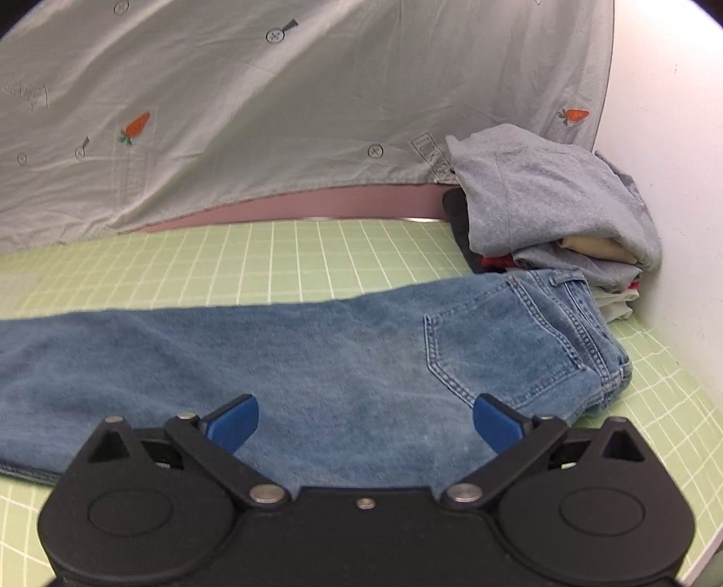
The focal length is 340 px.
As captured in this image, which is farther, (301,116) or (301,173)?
(301,173)

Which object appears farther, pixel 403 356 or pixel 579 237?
pixel 579 237

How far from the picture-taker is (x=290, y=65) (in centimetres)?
41.6

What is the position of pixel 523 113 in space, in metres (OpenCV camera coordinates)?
(0.317, -0.413, 0.551)

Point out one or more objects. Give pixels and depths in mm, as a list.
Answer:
- pale printed sheet (271, 104): 466 mm
- green grid mat (271, 261): 473 mm

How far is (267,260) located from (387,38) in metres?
0.42

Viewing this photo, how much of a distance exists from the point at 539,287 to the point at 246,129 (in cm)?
51.6

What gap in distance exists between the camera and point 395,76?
18.91 inches

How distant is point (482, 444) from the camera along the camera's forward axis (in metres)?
0.23

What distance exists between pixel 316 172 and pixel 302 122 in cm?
10.0

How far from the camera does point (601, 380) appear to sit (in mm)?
272

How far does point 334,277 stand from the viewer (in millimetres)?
456

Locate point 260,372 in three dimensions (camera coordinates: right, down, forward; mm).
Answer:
(-98, 53, 293)

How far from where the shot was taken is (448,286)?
38.2 centimetres

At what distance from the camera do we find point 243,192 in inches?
21.91

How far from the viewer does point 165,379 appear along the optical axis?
0.27 meters

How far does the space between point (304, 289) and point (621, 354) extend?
397 mm

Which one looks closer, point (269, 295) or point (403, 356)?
point (403, 356)
